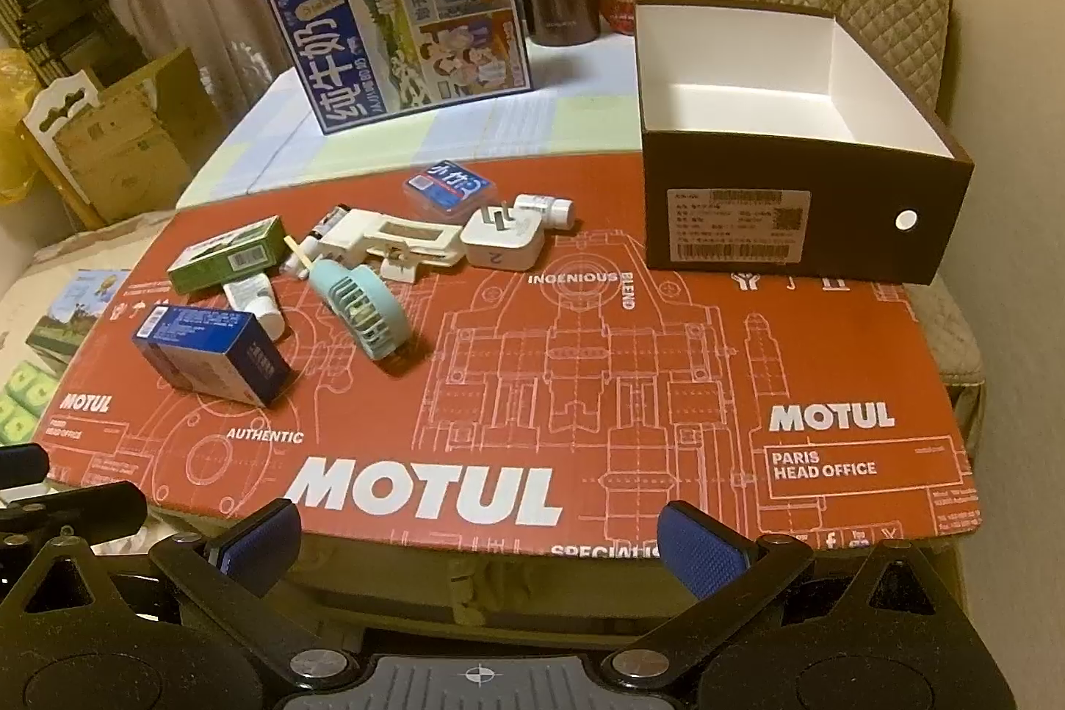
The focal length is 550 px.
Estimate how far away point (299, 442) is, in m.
0.361
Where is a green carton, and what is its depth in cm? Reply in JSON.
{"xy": [226, 255], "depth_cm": 46.5}
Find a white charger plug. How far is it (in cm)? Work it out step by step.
Pixel: (502, 237)
Edge pixels: (461, 232), (544, 241)
Size in pixels = sqrt((544 - 461)^2 + (241 - 232)^2) = 83 px
Physical size ≈ 6.5 cm
Depth = focal length * physical size / size in pixels = 550 * 6.5 / 83 = 43.1 cm
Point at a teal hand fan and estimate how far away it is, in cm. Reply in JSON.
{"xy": [360, 305], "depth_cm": 35.3}
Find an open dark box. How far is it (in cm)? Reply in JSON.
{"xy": [796, 217], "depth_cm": 31.9}
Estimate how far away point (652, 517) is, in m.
0.282
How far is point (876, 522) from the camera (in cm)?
24.2
